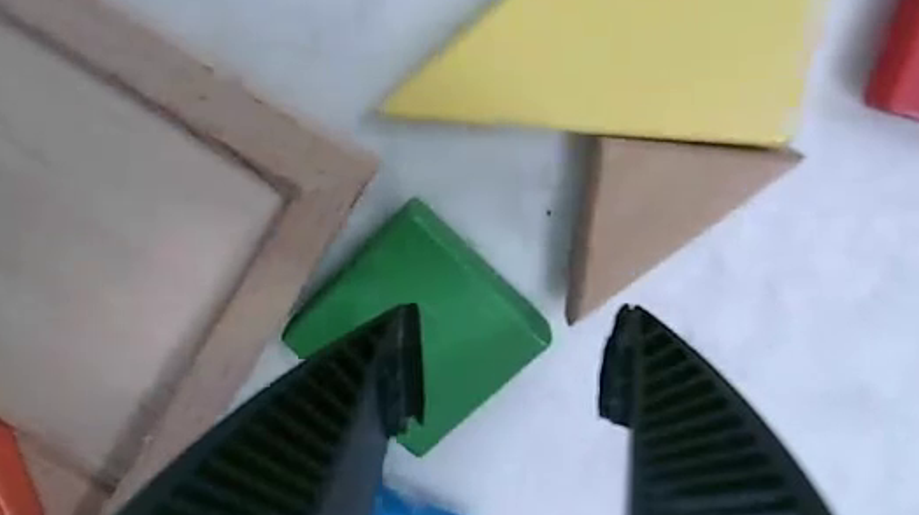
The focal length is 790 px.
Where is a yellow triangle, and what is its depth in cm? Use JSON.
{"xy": [662, 27], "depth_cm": 13.1}
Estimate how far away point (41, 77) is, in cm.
14.3
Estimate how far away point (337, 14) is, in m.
0.14
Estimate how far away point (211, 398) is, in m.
0.15
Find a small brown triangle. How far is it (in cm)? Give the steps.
Pixel: (658, 193)
Edge pixels: (613, 139), (687, 242)
Size in pixels = √((687 − 613)² + (242 − 139)²) = 127 px
Physical size ≈ 2.3 cm
Depth = focal length × physical size / size in pixels = 790 × 2.3 / 127 = 14.3 cm
